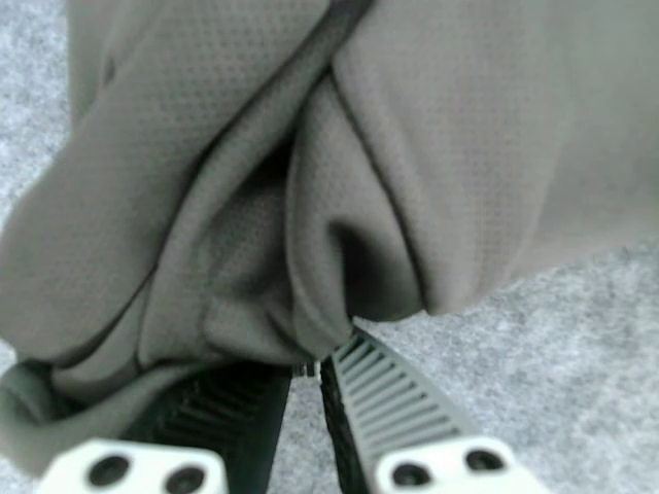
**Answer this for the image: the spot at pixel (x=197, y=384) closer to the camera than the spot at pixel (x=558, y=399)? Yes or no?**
Yes

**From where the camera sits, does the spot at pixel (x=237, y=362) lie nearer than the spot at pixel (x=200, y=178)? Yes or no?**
No

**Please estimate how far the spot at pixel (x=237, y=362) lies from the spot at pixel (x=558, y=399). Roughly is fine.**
The straight-line distance between the spot at pixel (x=237, y=362) and the spot at pixel (x=558, y=399) is 0.08 m.

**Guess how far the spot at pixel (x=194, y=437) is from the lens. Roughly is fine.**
The camera sees the spot at pixel (x=194, y=437) at a depth of 0.08 m.

